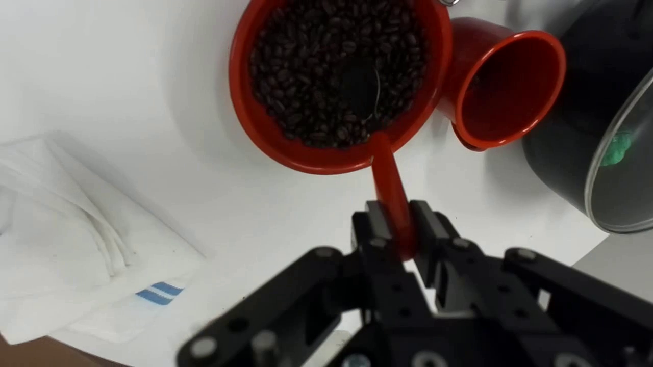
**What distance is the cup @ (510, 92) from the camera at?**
316 millimeters.

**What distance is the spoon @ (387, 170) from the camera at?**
178 millimeters.

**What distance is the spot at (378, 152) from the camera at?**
191 millimeters.

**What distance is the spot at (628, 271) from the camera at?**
908 millimeters.

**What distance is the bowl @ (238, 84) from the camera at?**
251 millimeters.

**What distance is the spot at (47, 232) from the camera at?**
300 millimeters.

